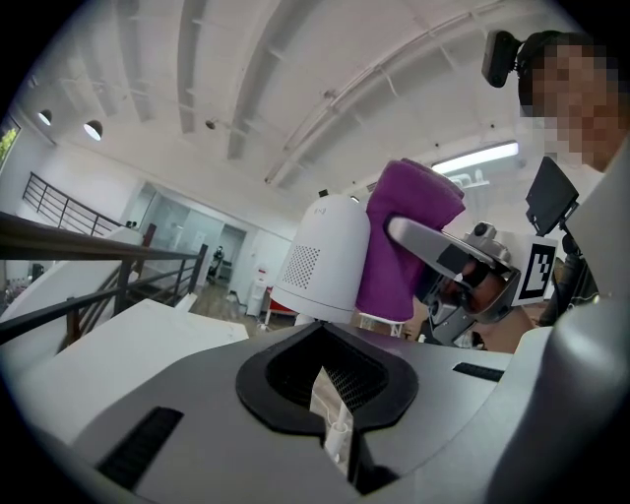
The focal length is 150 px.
point 203,280 vs point 377,129, which is further away
Point 203,280
Point 377,129 to point 203,280, how far?
626cm
Looking at this photo, is point 203,248 or point 279,215 farther from where the picture was taken?
Point 279,215
Please tell me the depth of point 259,245 as seen from the camera.
387cm
Estimate the camera's range to point 210,130.
253cm
Could you estimate how far point 274,274 is from the camera?
396cm
